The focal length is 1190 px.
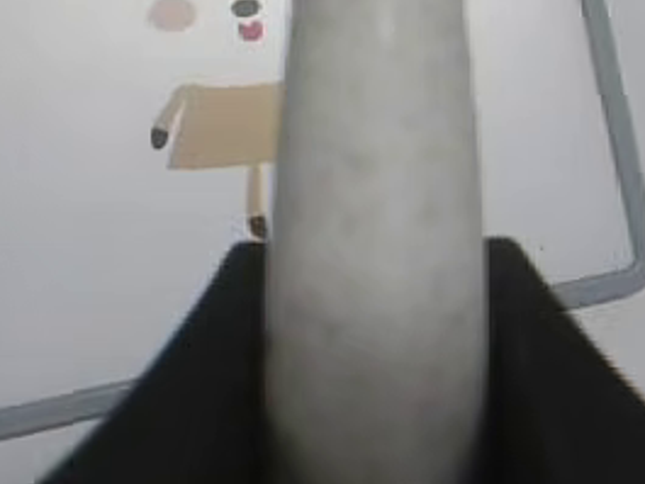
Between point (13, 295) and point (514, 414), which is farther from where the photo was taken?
point (13, 295)

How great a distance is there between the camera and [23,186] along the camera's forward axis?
0.347m

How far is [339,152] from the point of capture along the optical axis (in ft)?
0.295

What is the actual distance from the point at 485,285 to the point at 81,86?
0.262 m

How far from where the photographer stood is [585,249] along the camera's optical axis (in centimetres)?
35.9

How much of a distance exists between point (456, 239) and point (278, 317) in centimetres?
1.7

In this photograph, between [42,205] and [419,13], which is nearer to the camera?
[419,13]

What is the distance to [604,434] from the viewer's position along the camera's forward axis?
0.276 ft

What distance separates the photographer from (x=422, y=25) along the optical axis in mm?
94

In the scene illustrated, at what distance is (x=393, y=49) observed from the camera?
0.093m

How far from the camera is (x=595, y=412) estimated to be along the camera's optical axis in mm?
87

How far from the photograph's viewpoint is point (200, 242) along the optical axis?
35.1 centimetres

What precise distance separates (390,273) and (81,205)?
272mm

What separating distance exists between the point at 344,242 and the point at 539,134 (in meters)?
0.278

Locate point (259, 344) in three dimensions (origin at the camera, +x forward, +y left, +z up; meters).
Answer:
(0.098, 0.005, -0.008)

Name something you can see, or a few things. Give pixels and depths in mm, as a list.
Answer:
- handle [373,86]: 91 mm

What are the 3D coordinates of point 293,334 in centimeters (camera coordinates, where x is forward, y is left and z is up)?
(9.0, 0.2, -0.7)
